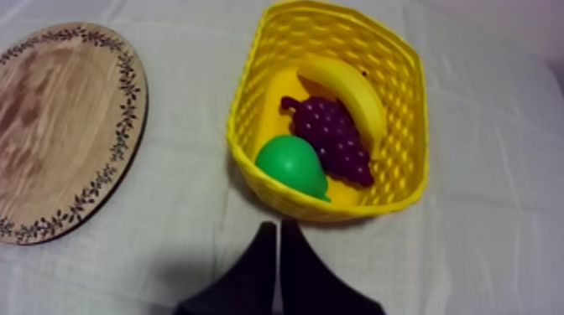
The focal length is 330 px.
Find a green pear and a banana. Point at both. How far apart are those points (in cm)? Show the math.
Green pear: pixel (290, 163), depth ≈ 28.8 cm
Banana: pixel (348, 91), depth ≈ 32.1 cm
Difference in the image plane ≈ 9.3 cm
Depth difference = 32.1 − 28.8 = 3.3 cm
Total distance = √(difference in the image plane² + depth difference²) = √(9.3² + 3.3²) = 9.9 cm
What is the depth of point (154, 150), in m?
0.33
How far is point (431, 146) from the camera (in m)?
0.41
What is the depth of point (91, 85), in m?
0.33
